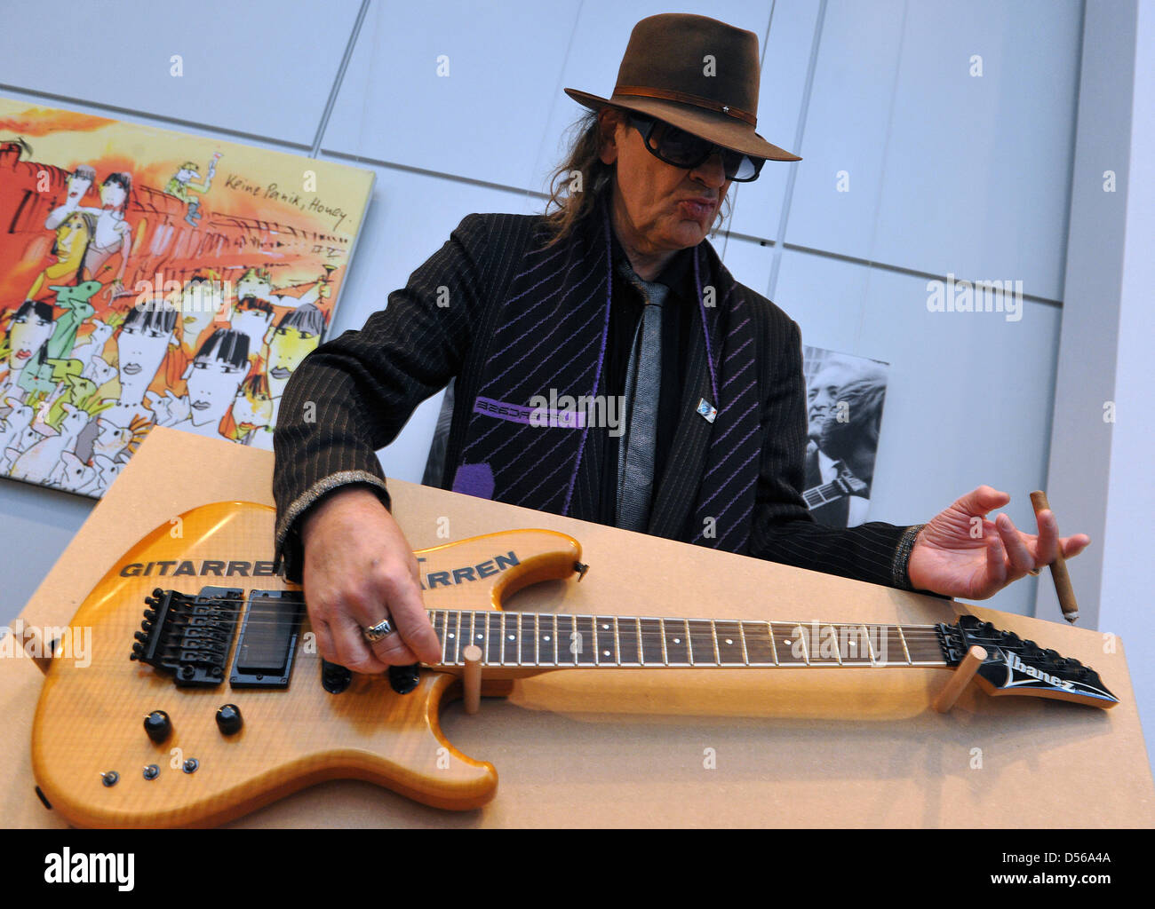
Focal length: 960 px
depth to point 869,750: 836 mm
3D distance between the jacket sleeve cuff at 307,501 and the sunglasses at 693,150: 603 mm
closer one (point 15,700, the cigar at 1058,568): point 15,700
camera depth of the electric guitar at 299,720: 743 mm
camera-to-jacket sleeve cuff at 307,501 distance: 836 mm
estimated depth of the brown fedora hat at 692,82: 1133 mm
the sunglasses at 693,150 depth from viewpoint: 1104 mm
